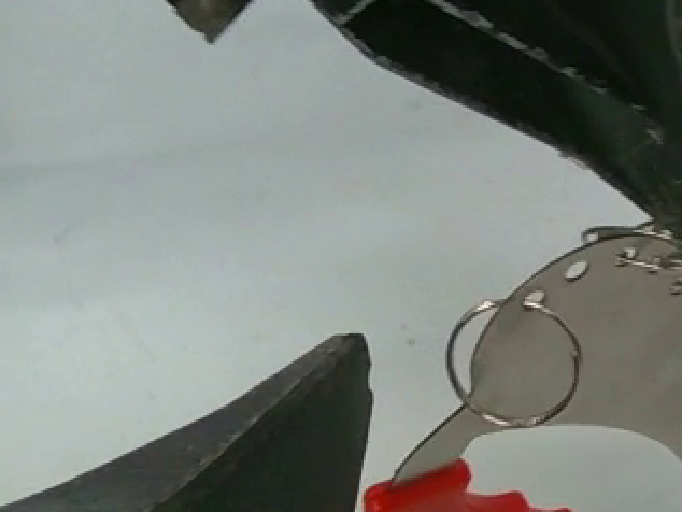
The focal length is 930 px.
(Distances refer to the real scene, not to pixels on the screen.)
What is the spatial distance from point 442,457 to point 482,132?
0.393 metres

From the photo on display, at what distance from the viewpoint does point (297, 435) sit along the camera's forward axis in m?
0.113

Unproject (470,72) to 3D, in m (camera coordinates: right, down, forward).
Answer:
(0.021, -0.030, 0.152)

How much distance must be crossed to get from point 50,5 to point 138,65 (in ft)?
0.264

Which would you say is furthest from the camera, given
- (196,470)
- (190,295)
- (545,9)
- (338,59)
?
(338,59)

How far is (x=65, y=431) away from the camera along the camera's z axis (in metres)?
0.418

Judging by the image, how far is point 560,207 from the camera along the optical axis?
1.650 ft

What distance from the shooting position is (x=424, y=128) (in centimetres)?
54.4

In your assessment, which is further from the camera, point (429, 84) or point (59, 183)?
point (59, 183)

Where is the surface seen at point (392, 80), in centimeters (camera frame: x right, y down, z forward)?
(3.3, -10.7, 57.1)

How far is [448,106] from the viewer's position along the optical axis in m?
0.556

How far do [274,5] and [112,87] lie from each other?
0.120 m

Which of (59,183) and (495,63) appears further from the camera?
(59,183)

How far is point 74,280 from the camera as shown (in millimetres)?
471

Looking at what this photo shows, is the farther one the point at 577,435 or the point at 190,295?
the point at 190,295

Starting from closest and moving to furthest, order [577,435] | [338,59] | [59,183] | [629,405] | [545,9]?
[545,9] → [629,405] → [577,435] → [59,183] → [338,59]

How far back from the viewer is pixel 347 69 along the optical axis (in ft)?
1.898

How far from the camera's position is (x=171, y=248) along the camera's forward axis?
483 mm

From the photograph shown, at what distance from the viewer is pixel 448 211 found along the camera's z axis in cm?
50.1

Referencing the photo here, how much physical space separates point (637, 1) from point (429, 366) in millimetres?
327

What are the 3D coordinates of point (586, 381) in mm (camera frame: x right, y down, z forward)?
(43, 22, 157)

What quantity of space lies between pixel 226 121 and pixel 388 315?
0.160m

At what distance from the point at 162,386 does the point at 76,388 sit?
3.4 cm
